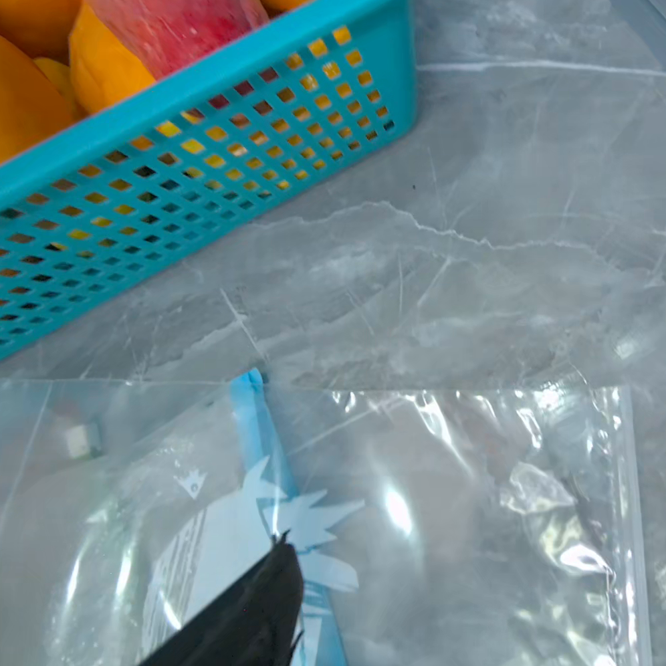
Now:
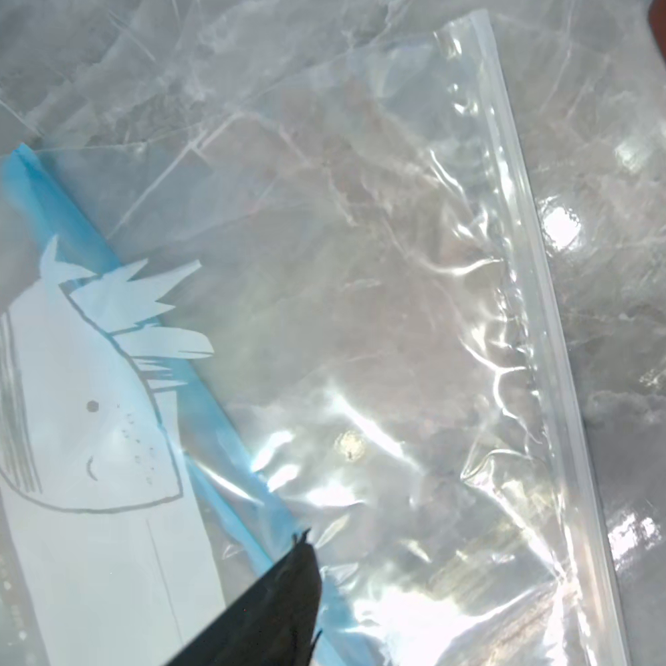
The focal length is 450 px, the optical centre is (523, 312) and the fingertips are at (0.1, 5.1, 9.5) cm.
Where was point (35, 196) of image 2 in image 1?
[256, 416]
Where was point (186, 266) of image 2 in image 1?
[354, 502]
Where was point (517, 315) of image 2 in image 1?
[613, 621]
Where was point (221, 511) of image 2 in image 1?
out of view
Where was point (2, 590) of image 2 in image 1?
out of view
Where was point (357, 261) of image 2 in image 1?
[491, 535]
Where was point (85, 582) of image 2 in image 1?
out of view
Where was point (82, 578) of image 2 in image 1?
out of view
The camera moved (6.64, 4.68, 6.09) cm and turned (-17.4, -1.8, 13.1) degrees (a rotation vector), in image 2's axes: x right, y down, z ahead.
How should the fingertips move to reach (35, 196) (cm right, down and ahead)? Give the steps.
Same point in image 1: (256, 416)
Lens distortion: small
With the camera's turn undone = (256, 416) rotated by (17.4, 1.8, -13.1) degrees = (299, 331)
Disparity in x = 299 - 35 = 264 px
Pixels from centre = 299 - 523 = -224 px
Depth = (focal length · move right - pixels from centre · move ahead) / disparity = (450 · 6.64 - (-224) · 6.09) / 264 = (2988 - (-1364.16)) / 264 = 4352.16 / 264 = 16.5 cm
Right of the camera ≈ -17.9 cm
Down from the camera ≈ -4.0 cm
From the fingertips = (right, down, depth) - fingertips = (-17.9, -4.0, 16.5) - (0.1, 5.1, 9.5) = (-18.0, -9.1, 7.0) cm
Between the fingers? no
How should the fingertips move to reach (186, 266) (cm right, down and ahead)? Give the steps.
Same point in image 1: (354, 502)
Lens distortion: small
With the camera's turn undone = (354, 502) rotated by (17.4, 1.8, -13.1) degrees = (411, 383)
Disparity in x = 411 - 186 = 225 px
Pixels from centre = 411 - 523 = -112 px
Depth = (focal length · move right - pixels from centre · move ahead) / disparity = (450 · 6.64 - (-112) · 6.09) / 225 = (2988 - (-682.08)) / 225 = 3670.08 / 225 = 16.3 cm
Right of the camera ≈ -12.2 cm
Down from the camera ≈ -1.5 cm
From the fingertips = (right, down, depth) - fingertips = (-12.2, -1.5, 16.3) - (0.1, 5.1, 9.5) = (-12.3, -6.6, 6.8) cm
Between the fingers? no
